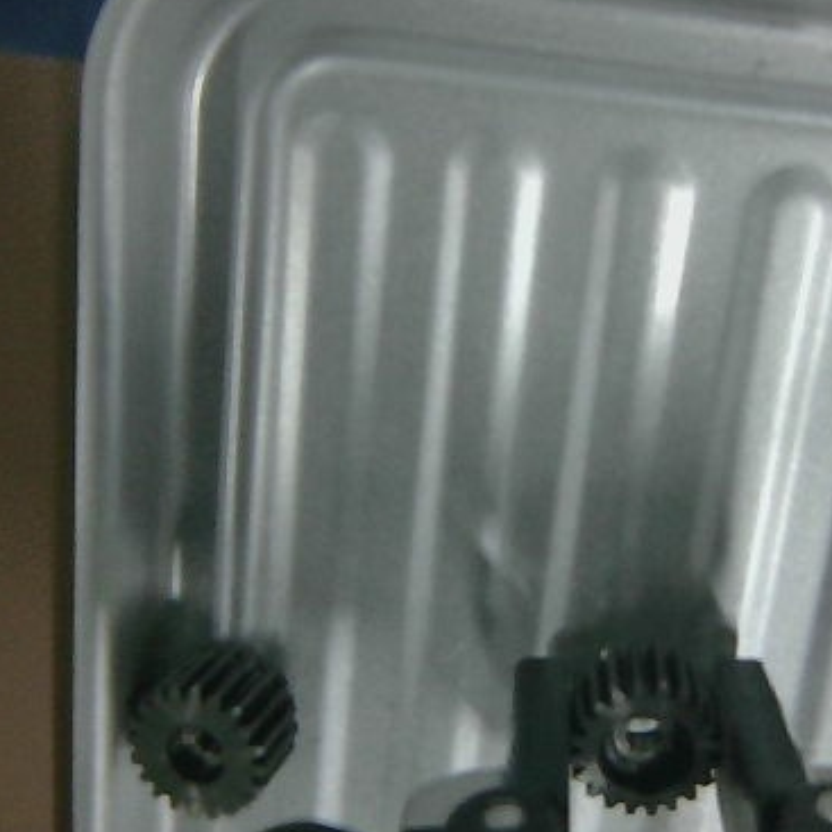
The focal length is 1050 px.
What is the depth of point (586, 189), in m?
0.142
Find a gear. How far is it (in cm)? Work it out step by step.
Pixel: (211, 731)
Edges: (174, 670), (257, 789)
Size in pixels = √((257 - 174)² + (789 - 670)²) = 145 px
Real size ≈ 2.0 cm
Distance = focal length · real size / size in pixels = 1050 · 2.0 / 145 = 14.5 cm
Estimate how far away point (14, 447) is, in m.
0.153
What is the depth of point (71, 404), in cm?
15.1
